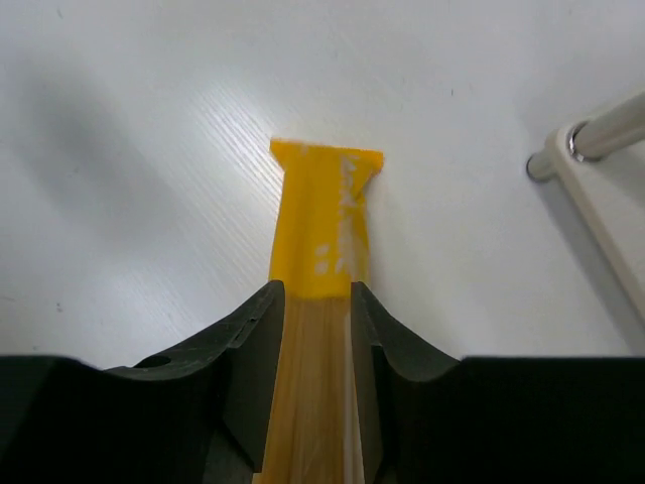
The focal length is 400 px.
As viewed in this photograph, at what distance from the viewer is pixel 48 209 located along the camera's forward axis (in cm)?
35.1

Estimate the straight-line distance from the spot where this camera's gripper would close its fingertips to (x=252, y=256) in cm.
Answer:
20.3

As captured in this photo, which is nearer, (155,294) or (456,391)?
(456,391)

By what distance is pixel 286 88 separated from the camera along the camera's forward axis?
35.0 cm

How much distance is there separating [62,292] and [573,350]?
446 millimetres

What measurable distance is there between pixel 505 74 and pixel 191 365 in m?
0.370

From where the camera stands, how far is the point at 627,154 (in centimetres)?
27.2

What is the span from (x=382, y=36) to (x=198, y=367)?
35.4cm

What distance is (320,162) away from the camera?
29.3 cm

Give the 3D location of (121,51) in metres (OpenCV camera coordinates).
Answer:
(-0.192, -0.171, 0.357)

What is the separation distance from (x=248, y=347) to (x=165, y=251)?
0.952 ft

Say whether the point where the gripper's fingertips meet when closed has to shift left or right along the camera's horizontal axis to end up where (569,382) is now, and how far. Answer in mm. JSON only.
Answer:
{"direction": "right", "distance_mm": 26}

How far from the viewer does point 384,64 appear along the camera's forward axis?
1.147 feet

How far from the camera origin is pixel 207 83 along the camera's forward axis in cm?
35.3

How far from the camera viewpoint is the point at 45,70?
1.176 ft

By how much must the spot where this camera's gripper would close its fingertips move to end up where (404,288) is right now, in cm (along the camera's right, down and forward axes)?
(6.8, 2.3, 18.9)

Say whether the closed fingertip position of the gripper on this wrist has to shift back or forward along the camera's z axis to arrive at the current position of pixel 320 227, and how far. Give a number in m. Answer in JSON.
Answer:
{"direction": "forward", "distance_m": 0.109}

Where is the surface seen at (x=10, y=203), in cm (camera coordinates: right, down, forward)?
(-28.9, -3.2, 35.2)

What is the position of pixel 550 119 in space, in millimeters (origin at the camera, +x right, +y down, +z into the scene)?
(192, -105, 343)

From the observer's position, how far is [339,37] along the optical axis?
35.2 centimetres

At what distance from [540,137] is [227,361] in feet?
1.157

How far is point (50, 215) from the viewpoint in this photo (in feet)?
1.149

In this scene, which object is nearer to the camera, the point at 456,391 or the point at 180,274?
the point at 456,391

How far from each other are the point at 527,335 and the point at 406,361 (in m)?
0.305
